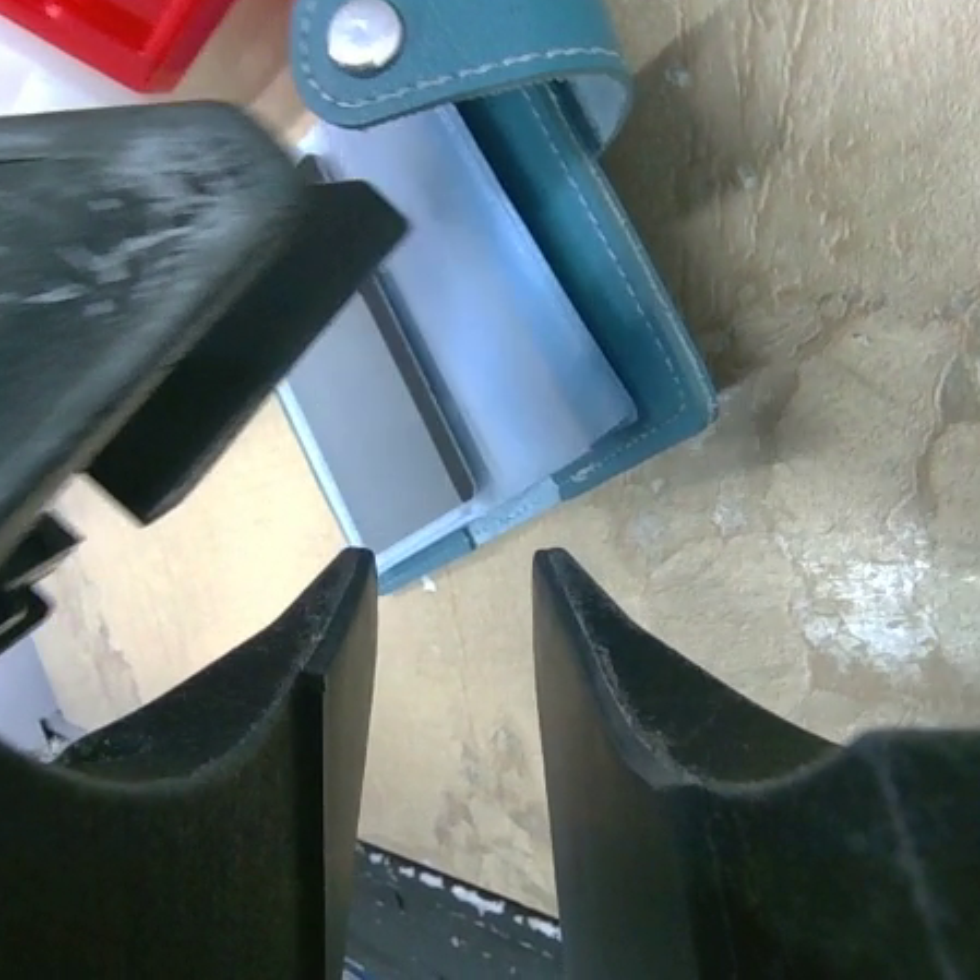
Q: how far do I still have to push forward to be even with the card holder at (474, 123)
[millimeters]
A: 50mm
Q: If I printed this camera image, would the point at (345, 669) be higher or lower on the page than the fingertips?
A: lower
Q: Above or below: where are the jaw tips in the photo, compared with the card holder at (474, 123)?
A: below
